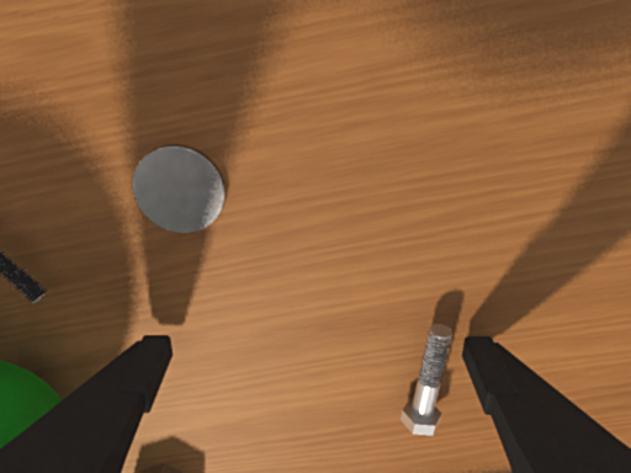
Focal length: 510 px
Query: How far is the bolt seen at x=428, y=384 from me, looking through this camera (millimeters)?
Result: Maybe 130 millimeters.
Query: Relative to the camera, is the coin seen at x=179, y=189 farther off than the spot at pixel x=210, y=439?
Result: No.
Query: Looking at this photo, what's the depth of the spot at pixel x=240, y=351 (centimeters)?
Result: The depth is 13.6 centimeters.
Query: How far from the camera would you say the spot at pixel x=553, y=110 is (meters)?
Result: I'd estimate 0.105 meters.
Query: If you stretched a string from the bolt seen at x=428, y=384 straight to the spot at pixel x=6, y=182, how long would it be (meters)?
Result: About 0.113 meters, straight-line.
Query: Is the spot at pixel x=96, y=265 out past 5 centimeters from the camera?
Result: Yes.
